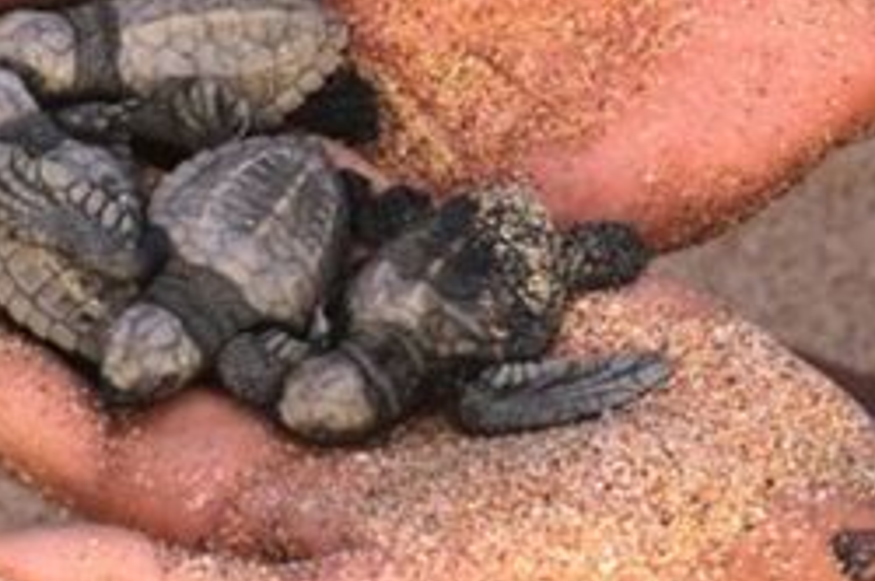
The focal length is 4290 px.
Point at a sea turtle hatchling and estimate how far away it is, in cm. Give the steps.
Location: (470, 327)
Edges: (232, 390), (649, 257)
Span in pixels = √((649 − 232)² + (390 − 257)²) = 438 px
Actual span ≈ 6.8 cm
Distance from the camera = focal length × actual span / span in pixels = 4290 × 6.8 / 438 = 66.6 cm
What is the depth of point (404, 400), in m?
0.662
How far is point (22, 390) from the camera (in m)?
0.655
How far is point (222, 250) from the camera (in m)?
0.665
